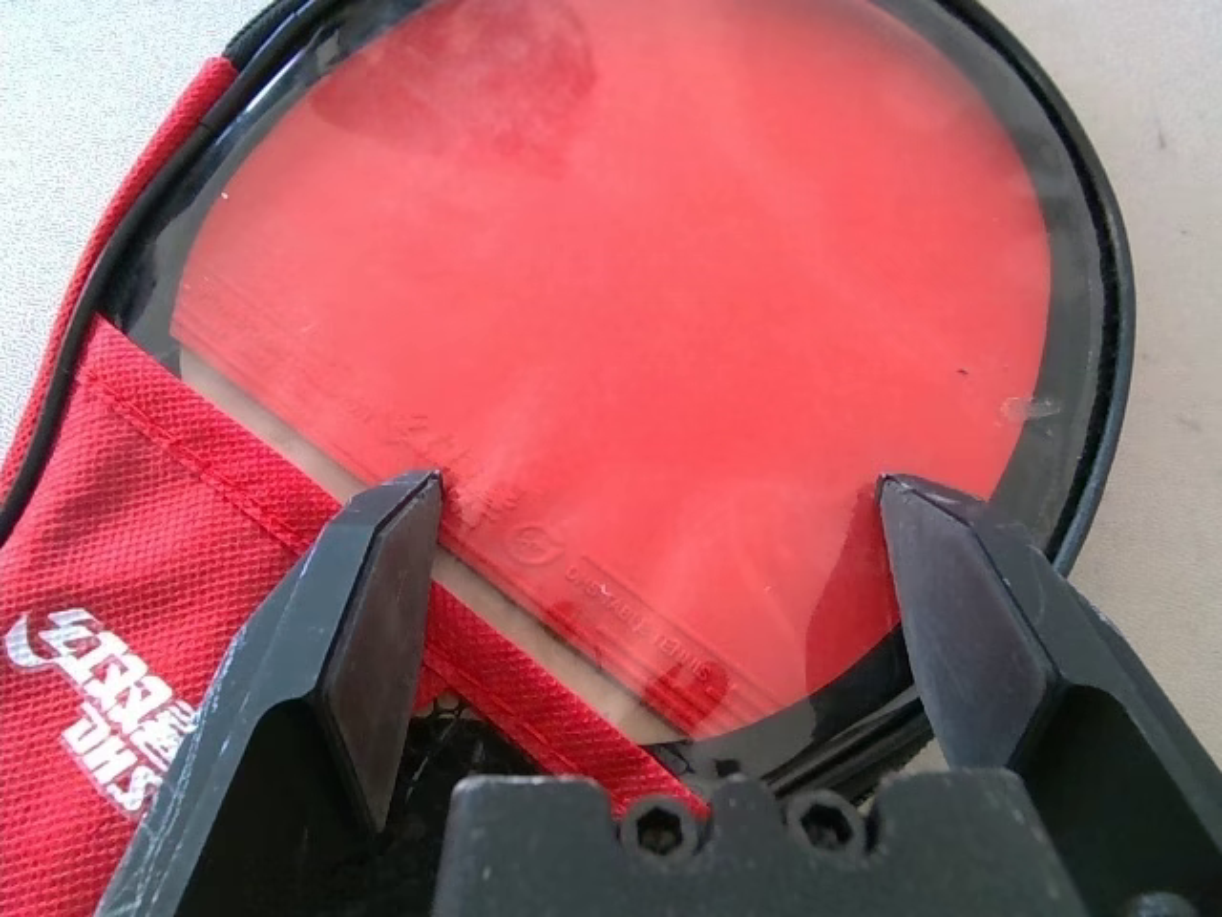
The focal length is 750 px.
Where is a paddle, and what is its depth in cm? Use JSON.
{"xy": [650, 308], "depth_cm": 14.1}
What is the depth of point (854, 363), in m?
0.139
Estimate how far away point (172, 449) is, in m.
0.129
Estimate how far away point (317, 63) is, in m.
0.155
